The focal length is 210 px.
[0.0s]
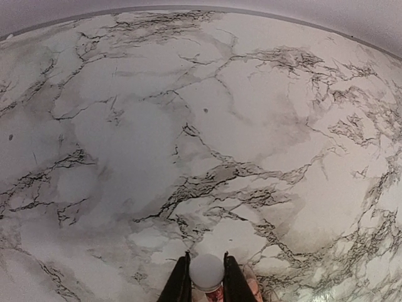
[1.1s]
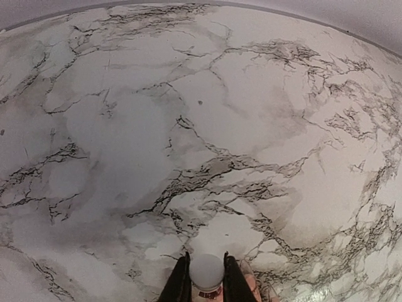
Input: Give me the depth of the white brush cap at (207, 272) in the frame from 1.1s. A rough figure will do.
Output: around 8 centimeters
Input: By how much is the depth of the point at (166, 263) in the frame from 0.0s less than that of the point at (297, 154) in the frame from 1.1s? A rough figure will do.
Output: 4 centimeters
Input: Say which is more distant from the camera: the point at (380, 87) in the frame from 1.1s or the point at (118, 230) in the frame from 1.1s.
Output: the point at (380, 87) in the frame from 1.1s
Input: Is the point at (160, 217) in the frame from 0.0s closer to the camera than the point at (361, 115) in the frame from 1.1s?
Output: yes
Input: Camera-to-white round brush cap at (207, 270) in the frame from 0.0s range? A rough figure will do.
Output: around 8 centimeters
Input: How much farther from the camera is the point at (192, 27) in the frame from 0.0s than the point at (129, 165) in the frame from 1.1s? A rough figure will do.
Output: 5 centimeters
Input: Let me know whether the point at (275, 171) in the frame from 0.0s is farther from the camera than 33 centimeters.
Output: no
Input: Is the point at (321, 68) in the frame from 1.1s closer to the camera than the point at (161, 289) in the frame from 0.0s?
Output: no
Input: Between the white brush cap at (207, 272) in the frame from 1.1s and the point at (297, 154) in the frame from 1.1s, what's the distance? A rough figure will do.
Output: around 14 centimeters
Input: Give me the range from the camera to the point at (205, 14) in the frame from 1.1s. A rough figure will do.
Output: around 20 centimeters
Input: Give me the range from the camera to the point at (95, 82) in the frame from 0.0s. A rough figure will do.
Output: around 16 centimeters
